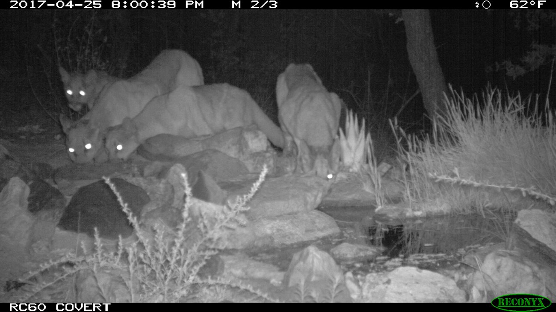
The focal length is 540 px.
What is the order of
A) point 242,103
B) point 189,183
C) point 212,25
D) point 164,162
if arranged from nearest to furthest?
1. point 189,183
2. point 164,162
3. point 242,103
4. point 212,25

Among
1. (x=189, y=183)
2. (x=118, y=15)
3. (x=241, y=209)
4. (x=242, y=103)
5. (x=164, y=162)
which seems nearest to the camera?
(x=241, y=209)

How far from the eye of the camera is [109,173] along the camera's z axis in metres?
7.93

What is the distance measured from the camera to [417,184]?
6938 mm

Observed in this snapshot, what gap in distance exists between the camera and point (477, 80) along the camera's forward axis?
62.6ft

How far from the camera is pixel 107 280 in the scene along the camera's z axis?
4.26m

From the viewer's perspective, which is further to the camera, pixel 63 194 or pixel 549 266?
pixel 63 194

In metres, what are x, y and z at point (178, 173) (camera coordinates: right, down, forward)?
(-1.19, 0.21, 6.45)

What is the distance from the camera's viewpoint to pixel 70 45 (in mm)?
13250

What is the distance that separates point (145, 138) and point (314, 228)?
4.48m

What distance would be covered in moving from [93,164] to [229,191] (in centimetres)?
315

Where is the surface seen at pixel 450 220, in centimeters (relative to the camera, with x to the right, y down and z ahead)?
(204, 76, 633)

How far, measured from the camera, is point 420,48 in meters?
10.7

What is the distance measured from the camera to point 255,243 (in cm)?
555

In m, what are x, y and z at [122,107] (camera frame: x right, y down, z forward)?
(-2.92, -0.92, 10.10)

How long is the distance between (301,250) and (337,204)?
2.86 m

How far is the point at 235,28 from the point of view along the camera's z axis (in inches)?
671

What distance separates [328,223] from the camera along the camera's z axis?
6078 mm

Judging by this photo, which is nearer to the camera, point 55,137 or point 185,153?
point 185,153

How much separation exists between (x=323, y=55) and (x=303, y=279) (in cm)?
1668

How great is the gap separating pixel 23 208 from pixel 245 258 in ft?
8.89

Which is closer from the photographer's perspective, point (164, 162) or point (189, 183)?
point (189, 183)

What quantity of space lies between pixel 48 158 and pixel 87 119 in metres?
1.01
